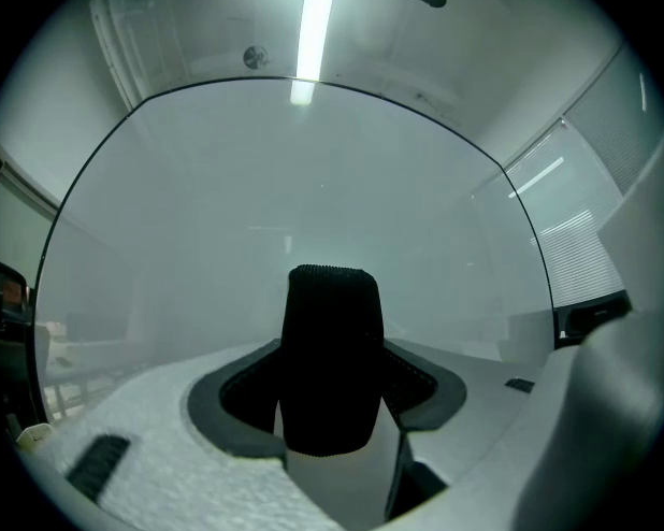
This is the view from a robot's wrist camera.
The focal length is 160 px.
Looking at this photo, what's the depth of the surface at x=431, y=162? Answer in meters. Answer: 0.211 meters from the camera.
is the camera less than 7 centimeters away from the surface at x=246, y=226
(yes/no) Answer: No
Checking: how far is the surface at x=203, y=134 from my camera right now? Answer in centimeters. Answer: Its depth is about 14.1 centimeters.
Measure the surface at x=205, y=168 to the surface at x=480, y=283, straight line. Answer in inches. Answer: Around 13.9 inches.
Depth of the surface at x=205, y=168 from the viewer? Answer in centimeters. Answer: Estimated at 13.0 centimeters.
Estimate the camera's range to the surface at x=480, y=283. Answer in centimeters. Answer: 16.7 centimeters.
